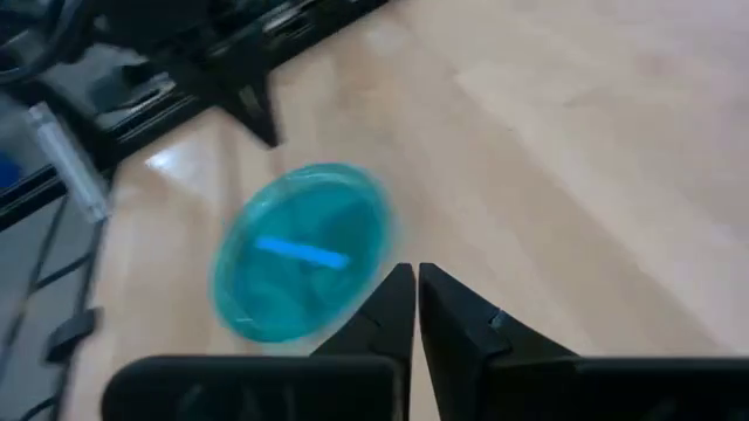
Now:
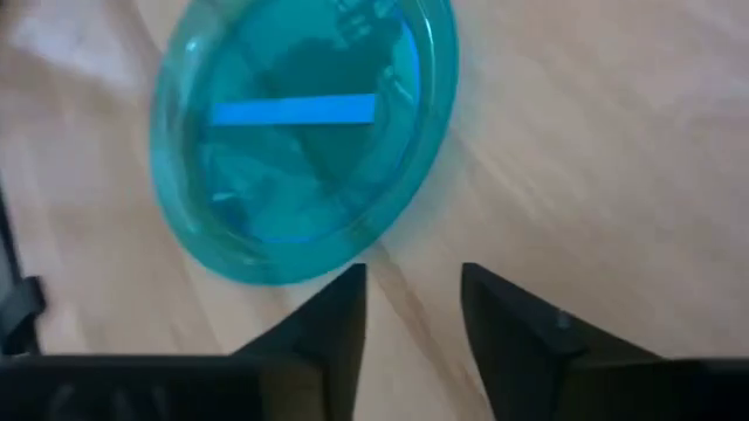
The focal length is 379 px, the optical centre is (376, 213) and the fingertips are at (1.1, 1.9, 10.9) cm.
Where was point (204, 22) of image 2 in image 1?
[275, 194]
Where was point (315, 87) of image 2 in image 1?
[321, 240]
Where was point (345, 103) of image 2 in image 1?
[333, 252]
